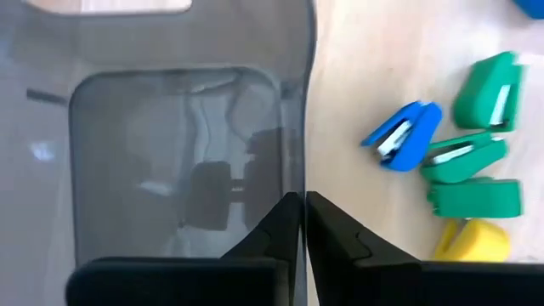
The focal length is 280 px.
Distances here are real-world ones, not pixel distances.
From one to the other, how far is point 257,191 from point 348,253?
3.94 inches

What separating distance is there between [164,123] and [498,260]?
0.189m

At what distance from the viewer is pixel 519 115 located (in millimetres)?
154

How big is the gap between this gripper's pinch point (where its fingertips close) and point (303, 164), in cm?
5.0

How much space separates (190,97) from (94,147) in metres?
0.063

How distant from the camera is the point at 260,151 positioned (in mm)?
157

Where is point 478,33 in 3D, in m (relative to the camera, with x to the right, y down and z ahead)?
(0.115, -0.069, 0.153)

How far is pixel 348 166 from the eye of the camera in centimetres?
15.7

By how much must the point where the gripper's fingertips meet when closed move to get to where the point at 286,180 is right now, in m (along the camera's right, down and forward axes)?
(-0.004, -0.005, 0.048)

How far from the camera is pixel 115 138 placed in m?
0.157

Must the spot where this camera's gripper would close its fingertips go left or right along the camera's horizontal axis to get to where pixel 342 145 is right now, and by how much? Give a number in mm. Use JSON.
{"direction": "right", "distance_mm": 28}

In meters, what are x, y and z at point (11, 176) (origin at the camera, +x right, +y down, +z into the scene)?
(-0.152, 0.012, 0.158)

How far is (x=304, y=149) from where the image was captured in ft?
0.514

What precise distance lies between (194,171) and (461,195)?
14.3 cm

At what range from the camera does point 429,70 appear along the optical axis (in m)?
0.154

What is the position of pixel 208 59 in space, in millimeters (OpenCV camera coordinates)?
(-37, -54, 155)

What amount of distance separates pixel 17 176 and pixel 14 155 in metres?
0.012

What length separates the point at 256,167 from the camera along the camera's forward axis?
15.7 cm

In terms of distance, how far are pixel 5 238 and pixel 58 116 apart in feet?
0.255

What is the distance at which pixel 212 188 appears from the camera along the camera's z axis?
15.7 centimetres

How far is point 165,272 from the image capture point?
0.035 metres

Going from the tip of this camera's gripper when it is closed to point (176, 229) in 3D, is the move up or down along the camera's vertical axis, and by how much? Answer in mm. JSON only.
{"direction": "down", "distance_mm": 24}
